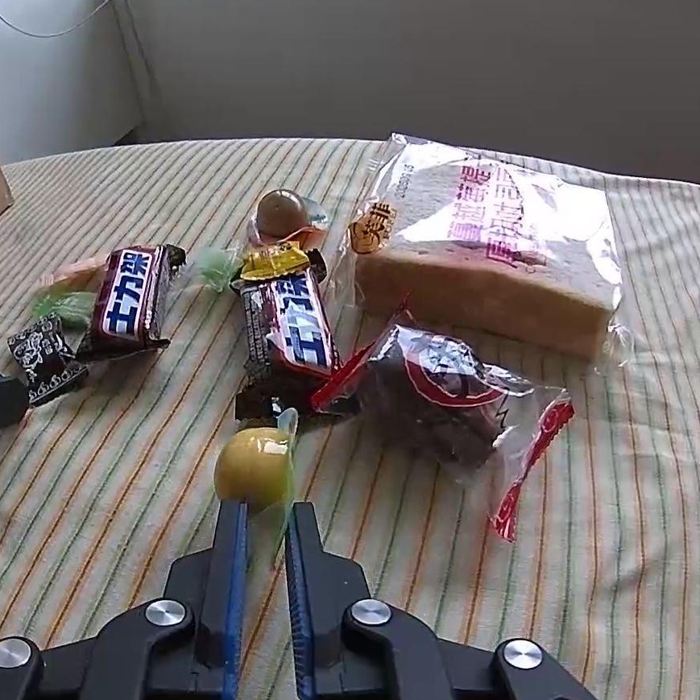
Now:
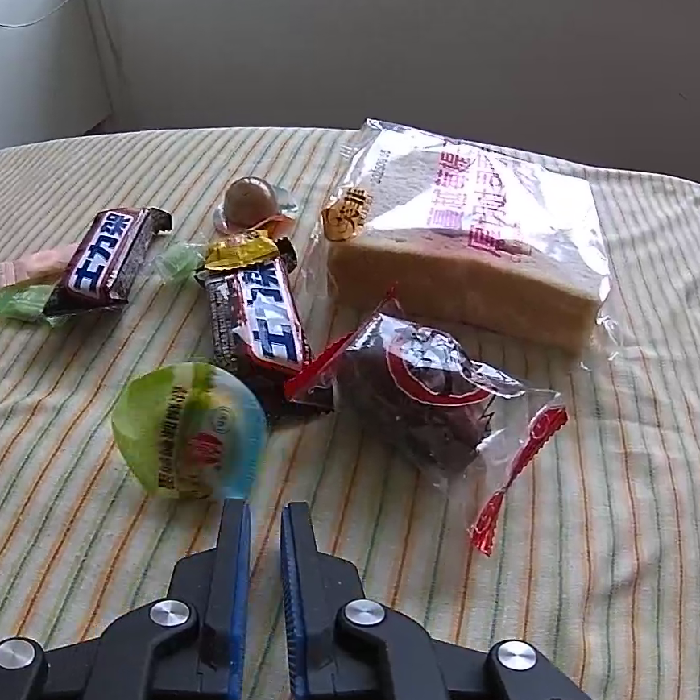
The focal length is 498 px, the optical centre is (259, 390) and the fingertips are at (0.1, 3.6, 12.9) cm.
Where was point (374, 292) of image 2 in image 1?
[396, 302]
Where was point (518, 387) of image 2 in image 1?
[528, 386]
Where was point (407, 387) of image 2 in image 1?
[426, 391]
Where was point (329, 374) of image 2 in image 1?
[352, 383]
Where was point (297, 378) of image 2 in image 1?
[326, 384]
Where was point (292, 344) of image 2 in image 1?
[321, 350]
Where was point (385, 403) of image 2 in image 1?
[406, 408]
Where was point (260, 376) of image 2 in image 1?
[292, 380]
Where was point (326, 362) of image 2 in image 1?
[352, 369]
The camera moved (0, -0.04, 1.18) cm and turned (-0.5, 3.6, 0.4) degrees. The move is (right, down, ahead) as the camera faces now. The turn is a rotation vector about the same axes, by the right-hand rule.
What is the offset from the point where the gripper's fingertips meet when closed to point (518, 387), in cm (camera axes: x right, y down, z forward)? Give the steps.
Match in image 1: (528, 386)
Lens distortion: too large to triangulate
Depth: about 12.4 cm
Right of the camera: about 7.1 cm
Down from the camera: about -0.1 cm
Offset = (right, down, depth) - fingertips = (7.1, -0.1, 12.4) - (0.1, 3.6, 12.9) = (7.0, -3.7, -0.5) cm
Is that point where the fingertips would close? no
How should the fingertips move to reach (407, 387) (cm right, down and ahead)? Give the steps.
Match in image 1: (426, 391)
Lens distortion: too large to triangulate
Depth: about 12.2 cm
Right of the camera: about 3.8 cm
Down from the camera: about -0.1 cm
Offset = (right, down, depth) - fingertips = (3.8, -0.1, 12.2) - (0.1, 3.6, 12.9) = (3.7, -3.7, -0.7) cm
Is that point where the fingertips would close? no
